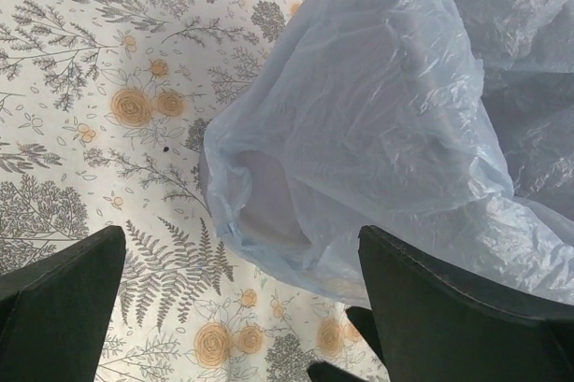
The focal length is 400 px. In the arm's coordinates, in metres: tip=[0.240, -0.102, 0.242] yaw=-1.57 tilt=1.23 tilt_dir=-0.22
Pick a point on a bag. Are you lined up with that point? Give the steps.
Bag: at (430, 120)
Going straight down, the gripper lands at: (101, 268)
Gap right in the picture ~ 0.069 m
Gap up in the picture ~ 0.047 m
Picture right, in the arm's axes = (cos(yaw), sin(yaw)) = (cos(-1.57), sin(-1.57)) = (0.001, -1.000)
Picture up, in the arm's axes = (-sin(yaw), cos(yaw)) = (1.000, 0.001)
Move = gap right * picture right + gap up * picture up = 0.069 * (0.001, -1.000) + 0.047 * (1.000, 0.001) = (0.047, -0.069) m
Goal = tip + move = (0.240, -0.102) + (0.047, -0.069) = (0.287, -0.171) m
Length of the move = sqrt(0.047**2 + (-0.069)**2) = 0.083 m
Lined up (within 0.02 m)? 0.083 >= 0.02, so no
